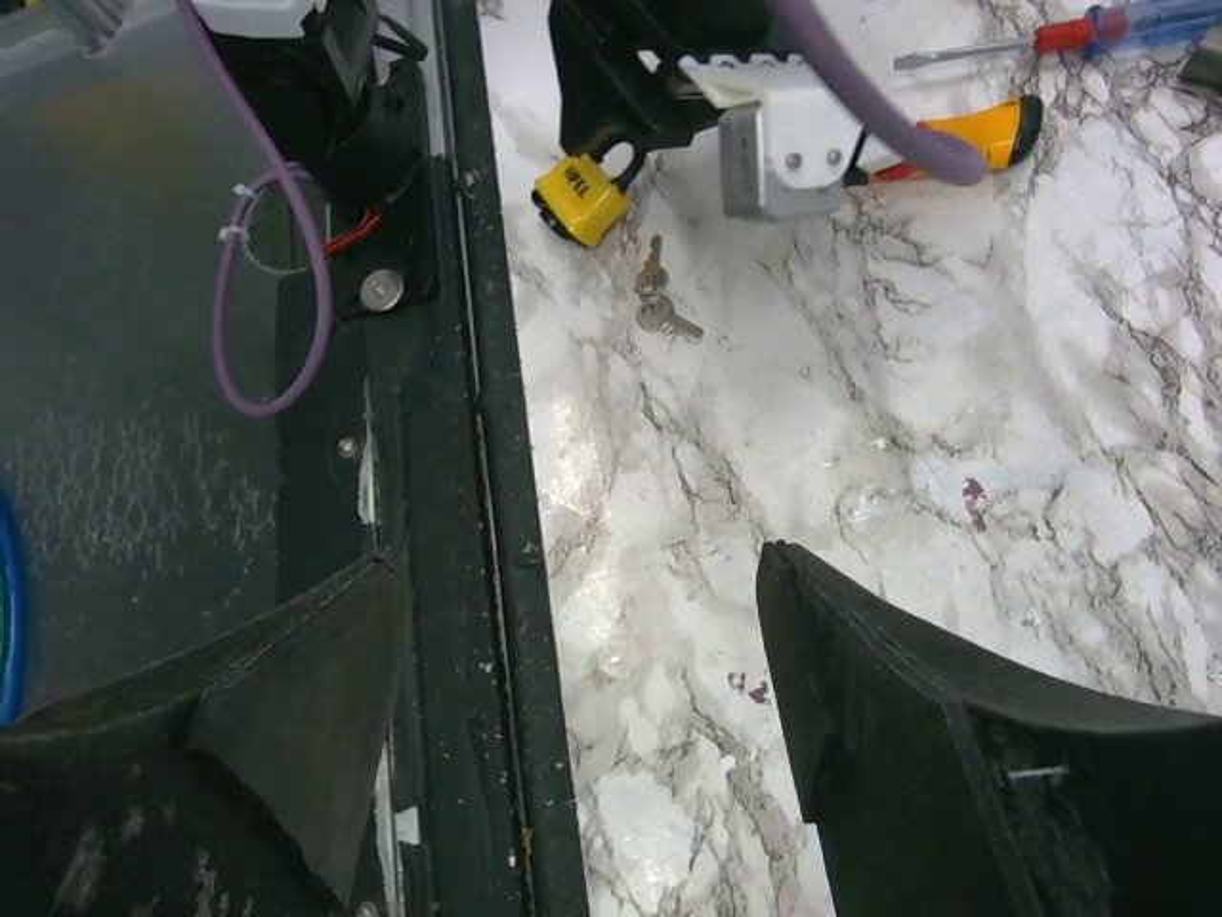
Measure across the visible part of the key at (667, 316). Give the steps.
True size ~ 3.1 cm
Edges: (638, 309), (692, 322)
Size in the image = sqrt((692 - 638)**2 + (322 - 309)**2) = 56 px
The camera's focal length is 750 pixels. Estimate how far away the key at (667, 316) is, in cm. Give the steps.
Distance = focal length * true size / size in the image = 750 * 3.1 / 56 = 41.5 cm
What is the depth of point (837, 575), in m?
0.120
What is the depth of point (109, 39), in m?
0.624
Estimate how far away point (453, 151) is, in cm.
49.6
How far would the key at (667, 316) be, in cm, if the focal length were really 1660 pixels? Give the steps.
Distance = focal length * true size / size in the image = 1660 * 3.1 / 56 = 91.9 cm
